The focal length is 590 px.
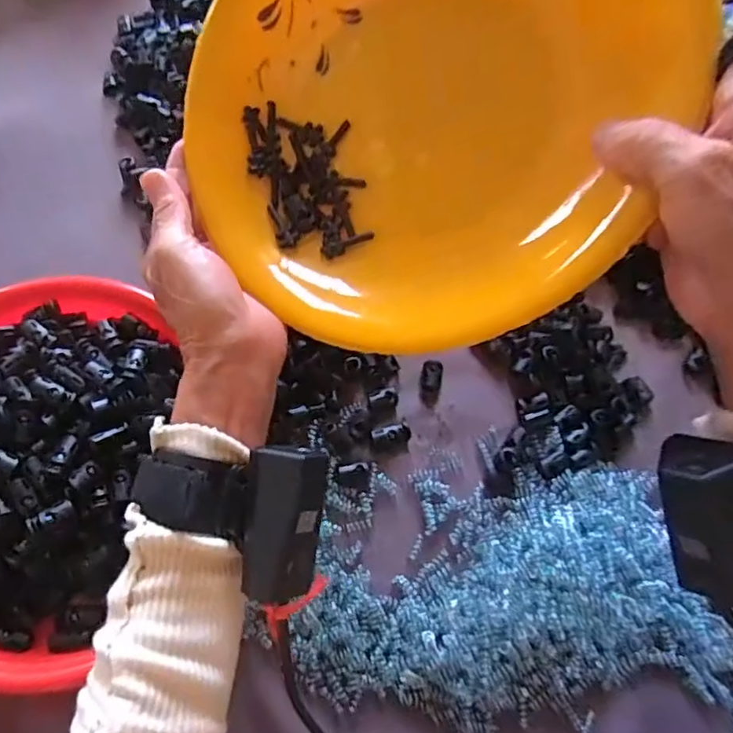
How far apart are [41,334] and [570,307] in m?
0.373

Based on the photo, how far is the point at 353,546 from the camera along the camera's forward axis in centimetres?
38.0

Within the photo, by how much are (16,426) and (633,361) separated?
41.7 centimetres

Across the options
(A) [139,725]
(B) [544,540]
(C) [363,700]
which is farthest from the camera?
(B) [544,540]

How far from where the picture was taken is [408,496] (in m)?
0.397

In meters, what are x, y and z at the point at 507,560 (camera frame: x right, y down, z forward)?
(0.084, 0.123, 0.383)

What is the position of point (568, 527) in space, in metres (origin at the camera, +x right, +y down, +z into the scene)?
(0.124, 0.104, 0.394)

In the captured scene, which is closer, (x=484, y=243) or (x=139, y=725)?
(x=139, y=725)

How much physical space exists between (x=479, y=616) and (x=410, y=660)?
0.163 feet

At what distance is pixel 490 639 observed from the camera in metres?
0.361

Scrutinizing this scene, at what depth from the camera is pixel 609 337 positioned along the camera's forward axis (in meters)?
0.447

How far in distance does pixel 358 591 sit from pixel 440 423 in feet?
0.410

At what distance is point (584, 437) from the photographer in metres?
0.418

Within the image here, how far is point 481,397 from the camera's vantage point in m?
0.425

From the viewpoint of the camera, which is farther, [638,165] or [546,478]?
[546,478]

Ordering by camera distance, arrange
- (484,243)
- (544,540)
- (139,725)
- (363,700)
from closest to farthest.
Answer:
(139,725), (484,243), (363,700), (544,540)

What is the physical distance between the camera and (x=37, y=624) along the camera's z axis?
1.102 feet

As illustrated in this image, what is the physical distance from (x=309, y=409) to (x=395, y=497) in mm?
82

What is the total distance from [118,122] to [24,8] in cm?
16.5

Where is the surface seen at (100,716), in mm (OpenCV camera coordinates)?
(-113, 149, 231)

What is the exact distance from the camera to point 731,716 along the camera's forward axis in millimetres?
381

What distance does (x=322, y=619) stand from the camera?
35.8 cm

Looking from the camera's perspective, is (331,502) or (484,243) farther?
(331,502)
